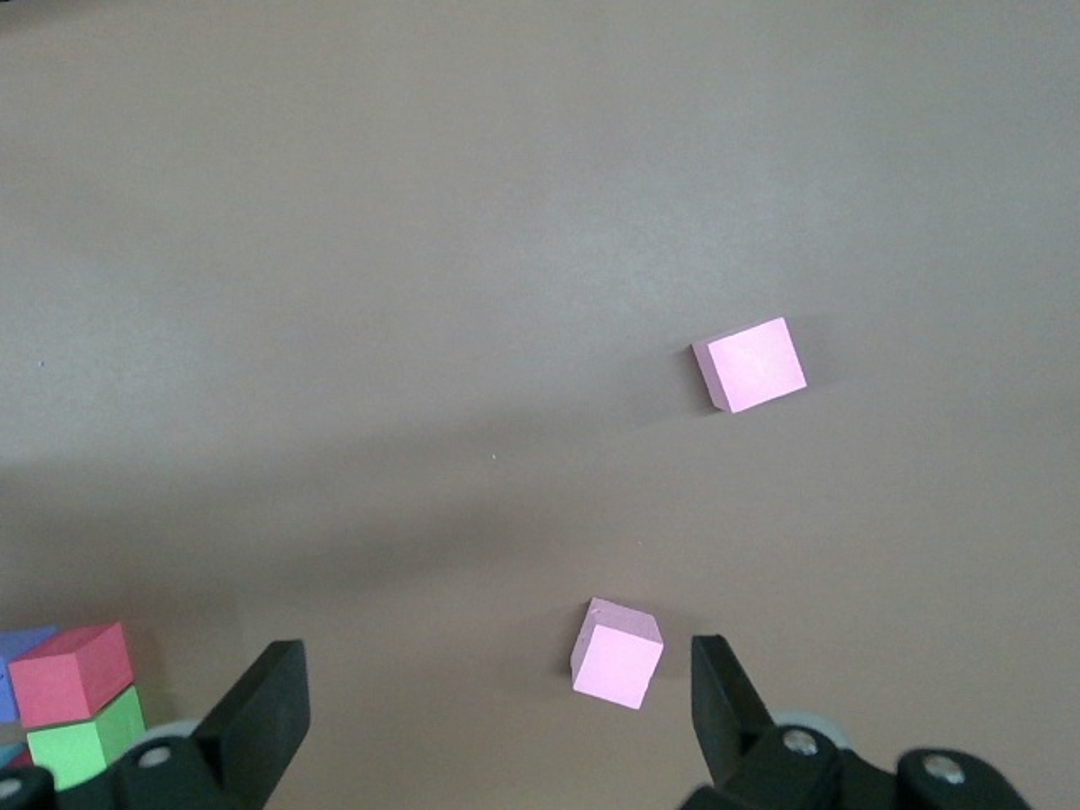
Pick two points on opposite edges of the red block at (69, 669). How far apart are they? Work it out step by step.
True size: about 7.8 cm
Edges: (61, 634), (82, 719)
Apparent size = sqrt((82 - 61)^2 + (719 - 634)^2) = 88 px
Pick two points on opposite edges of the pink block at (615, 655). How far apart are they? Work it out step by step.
True size: about 7.8 cm
Edges: (601, 697), (631, 609)
Apparent size = sqrt((631 - 601)^2 + (697 - 609)^2) = 93 px
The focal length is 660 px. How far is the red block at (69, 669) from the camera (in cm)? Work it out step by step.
Depth = focal length * true size / apparent size = 660 * 7.8 / 88 = 58.5 cm
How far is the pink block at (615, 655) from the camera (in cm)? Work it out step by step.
Depth = focal length * true size / apparent size = 660 * 7.8 / 93 = 55.4 cm
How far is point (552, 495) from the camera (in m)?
0.587
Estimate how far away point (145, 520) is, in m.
0.599
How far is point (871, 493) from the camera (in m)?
0.581
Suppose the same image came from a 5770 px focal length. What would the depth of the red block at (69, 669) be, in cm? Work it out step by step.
Depth = focal length * true size / apparent size = 5770 * 7.8 / 88 = 511.4 cm
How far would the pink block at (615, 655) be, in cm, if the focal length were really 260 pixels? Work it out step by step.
Depth = focal length * true size / apparent size = 260 * 7.8 / 93 = 21.8 cm
